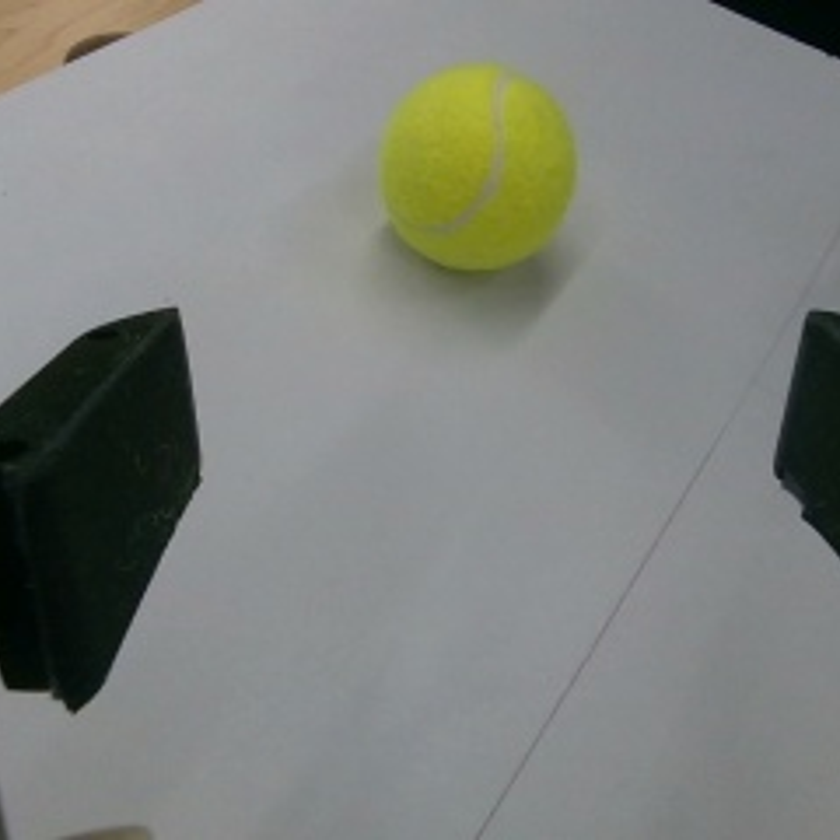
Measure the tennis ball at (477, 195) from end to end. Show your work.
Actual size: about 6.3 cm
Opposite edges: (477, 64), (477, 267)
Apparent size = 267 - 64 = 203 px
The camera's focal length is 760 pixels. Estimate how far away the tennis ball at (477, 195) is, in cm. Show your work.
Distance = focal length * actual size / apparent size = 760 * 6.3 / 203 = 23.6 cm
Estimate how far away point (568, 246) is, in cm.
29.1
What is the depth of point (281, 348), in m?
0.245
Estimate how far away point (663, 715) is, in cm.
19.3
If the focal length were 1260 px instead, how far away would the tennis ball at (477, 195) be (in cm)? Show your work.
Distance = focal length * actual size / apparent size = 1260 * 6.3 / 203 = 39.1 cm
